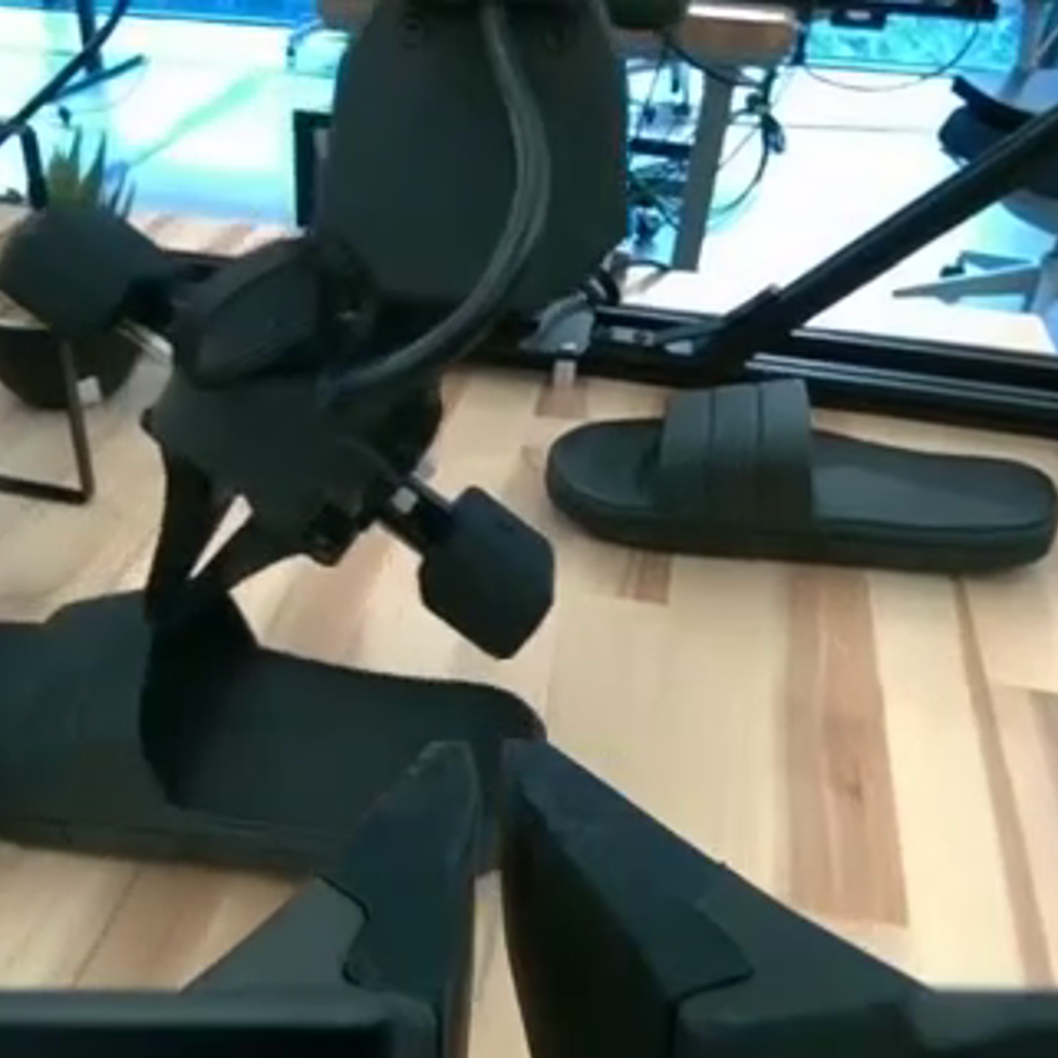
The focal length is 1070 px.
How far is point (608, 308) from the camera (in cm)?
69.5
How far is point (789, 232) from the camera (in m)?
2.723
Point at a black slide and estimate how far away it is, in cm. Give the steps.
Position in the image: (723, 479)
Opposite edges: (552, 452), (1055, 491)
Apparent size = √((1055 - 552)² + (491 - 452)²) = 505 px
Physical size ≈ 24.6 cm
Distance from the camera = focal length · physical size / apparent size = 1070 · 24.6 / 505 = 52.1 cm
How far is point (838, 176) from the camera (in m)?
3.082
